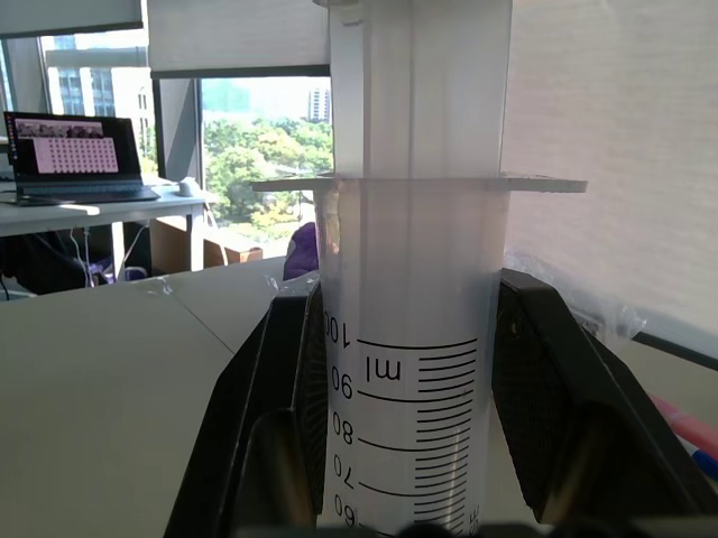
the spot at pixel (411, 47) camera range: 7.0 centimeters
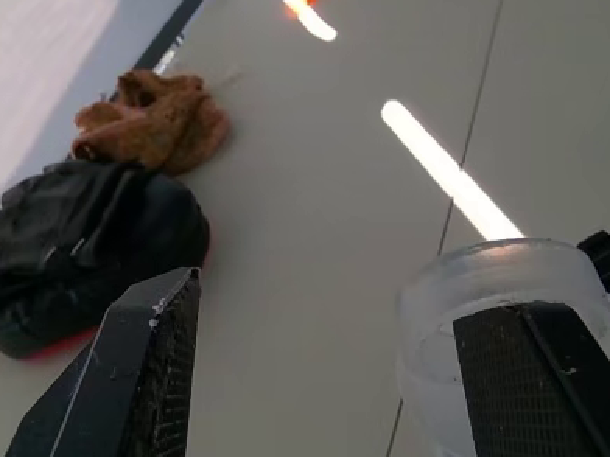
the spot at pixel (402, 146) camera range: 50.7 centimeters
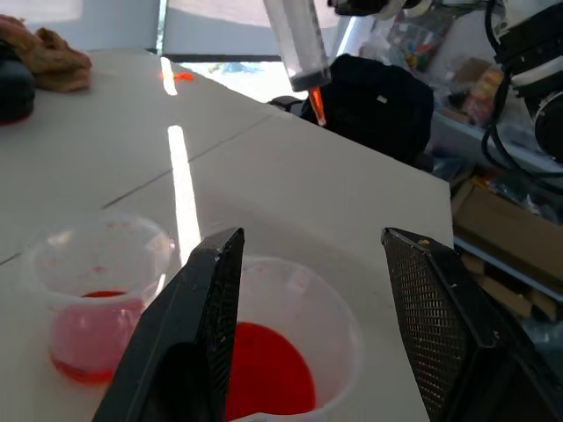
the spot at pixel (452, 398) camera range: 6.3 centimeters
